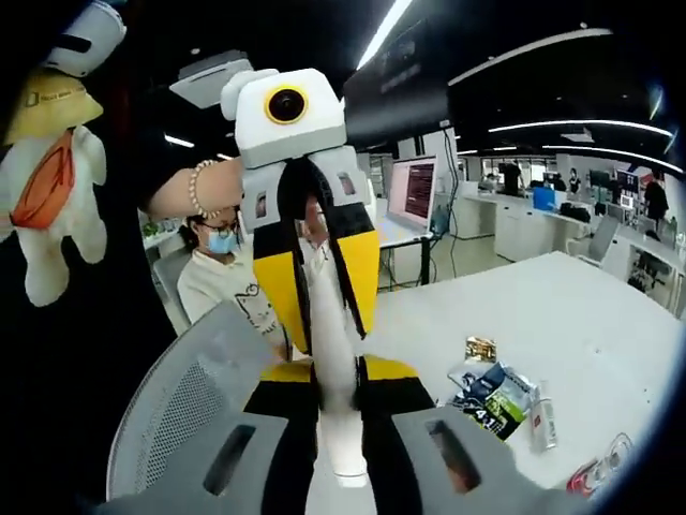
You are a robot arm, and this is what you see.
Report the point-to-point distance between point [486, 352] and the monitor near [413, 191]. (Unit: meters) Answer: ~0.564m
What is the depth value of point [197, 229], in meters? Answer: ~0.642m
Would the monitor near [413, 191] be more than 2m from the camera in this shot? Answer yes or no. Answer: no
I need the actual distance from point [218, 84] to point [389, 244], not the on-screen one. (Unit: meters) Answer: ~2.747m
